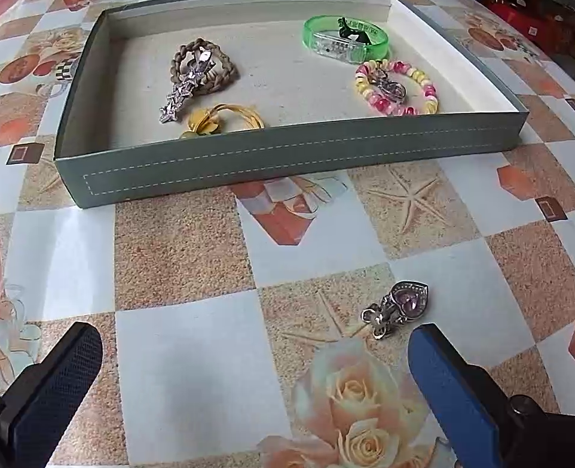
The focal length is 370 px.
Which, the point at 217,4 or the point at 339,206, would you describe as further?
the point at 217,4

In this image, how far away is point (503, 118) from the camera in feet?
0.658

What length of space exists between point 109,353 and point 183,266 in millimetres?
52

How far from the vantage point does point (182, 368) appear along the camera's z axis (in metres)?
0.136

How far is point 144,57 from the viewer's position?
262 mm

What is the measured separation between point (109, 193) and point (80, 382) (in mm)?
108

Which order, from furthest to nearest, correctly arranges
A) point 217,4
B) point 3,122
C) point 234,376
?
point 217,4
point 3,122
point 234,376

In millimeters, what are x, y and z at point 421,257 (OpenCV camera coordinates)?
(67, 12, 175)

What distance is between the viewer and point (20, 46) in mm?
270

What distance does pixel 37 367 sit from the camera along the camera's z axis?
7.5cm

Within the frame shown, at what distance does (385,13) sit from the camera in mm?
331

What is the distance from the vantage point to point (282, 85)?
242mm

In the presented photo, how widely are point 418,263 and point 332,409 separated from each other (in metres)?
0.082

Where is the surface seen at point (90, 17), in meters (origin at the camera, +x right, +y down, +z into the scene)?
(-0.216, -0.243, 0.317)

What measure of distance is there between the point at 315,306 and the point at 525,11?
82.37 inches

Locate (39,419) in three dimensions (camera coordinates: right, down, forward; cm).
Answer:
(-5.7, 4.5, 6.4)

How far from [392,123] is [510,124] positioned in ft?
0.329

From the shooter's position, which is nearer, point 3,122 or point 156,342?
point 156,342

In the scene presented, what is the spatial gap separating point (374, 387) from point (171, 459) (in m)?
0.084

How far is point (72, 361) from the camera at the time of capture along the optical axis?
0.085 meters

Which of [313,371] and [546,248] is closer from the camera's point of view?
[313,371]

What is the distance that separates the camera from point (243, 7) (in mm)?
296

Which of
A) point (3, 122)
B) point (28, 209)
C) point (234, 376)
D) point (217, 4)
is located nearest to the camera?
point (234, 376)
